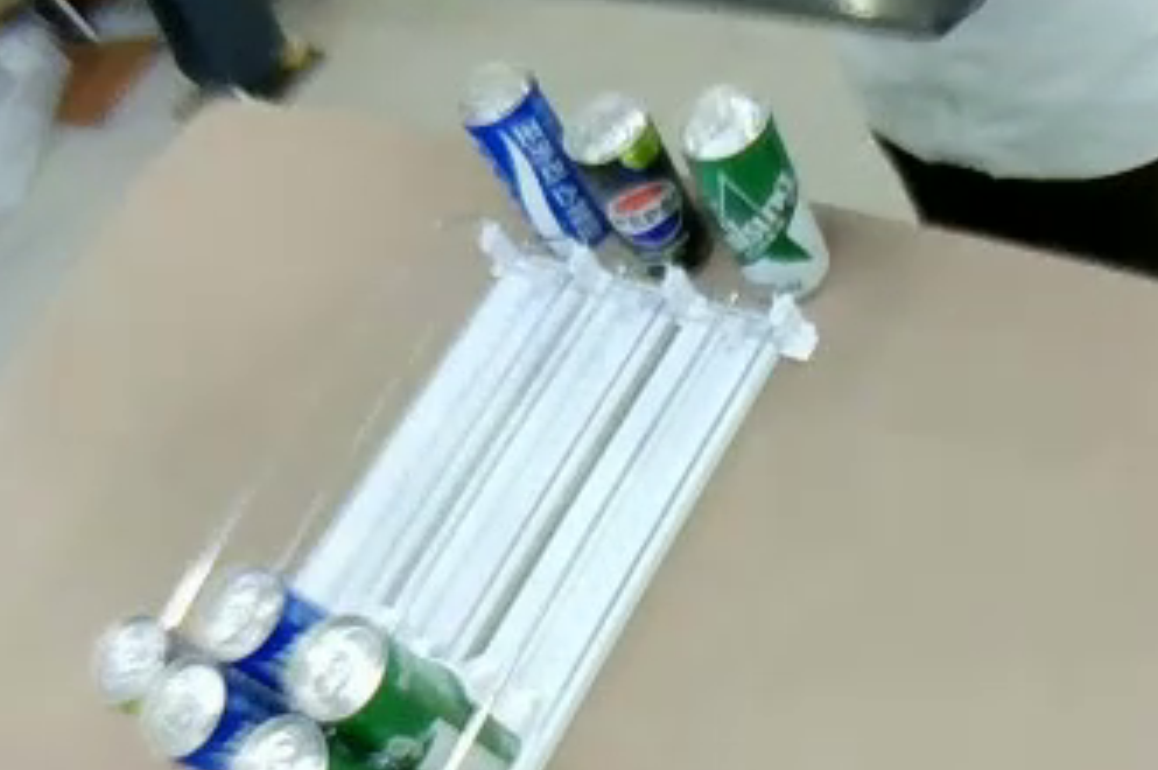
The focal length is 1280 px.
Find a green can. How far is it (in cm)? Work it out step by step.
Pixel: (739, 166)
Edges: (713, 210), (796, 174)
Size in the image = sqrt((796 - 713)^2 + (210 - 174)^2) = 90 px
True size ≈ 4.9 cm
Distance from the camera = focal length * true size / size in the image = 1280 * 4.9 / 90 = 69.7 cm
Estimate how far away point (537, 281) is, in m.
0.80
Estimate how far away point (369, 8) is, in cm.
270.7
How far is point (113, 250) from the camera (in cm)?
101.7
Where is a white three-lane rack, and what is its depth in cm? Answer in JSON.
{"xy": [502, 540], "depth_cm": 71.5}
